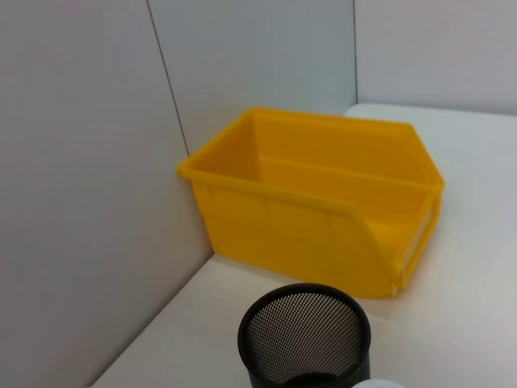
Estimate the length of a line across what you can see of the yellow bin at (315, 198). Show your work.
Actual size ≈ 24.1 cm
Edges: (193, 190), (437, 216)
Apparent size = √((437 - 193)² + (216 - 190)²) = 245 px
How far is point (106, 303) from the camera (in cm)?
42.8
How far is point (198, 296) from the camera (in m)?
0.50
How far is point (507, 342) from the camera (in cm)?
40.0
